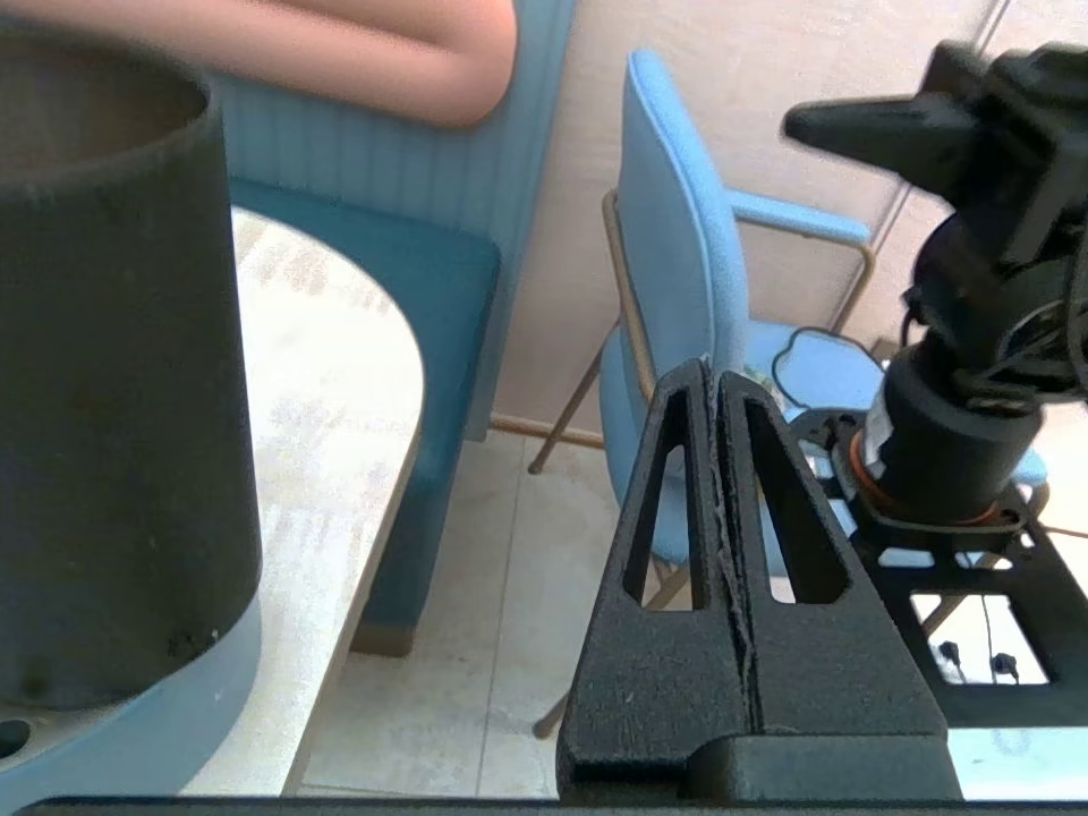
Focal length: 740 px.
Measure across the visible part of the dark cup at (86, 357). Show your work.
Physical size ~ 13.3 cm
Edges: (86, 45), (86, 707)
Size in pixels = 707 - 45 = 662 px
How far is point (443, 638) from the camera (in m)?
1.09
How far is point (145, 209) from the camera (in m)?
0.11
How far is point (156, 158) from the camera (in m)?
0.11
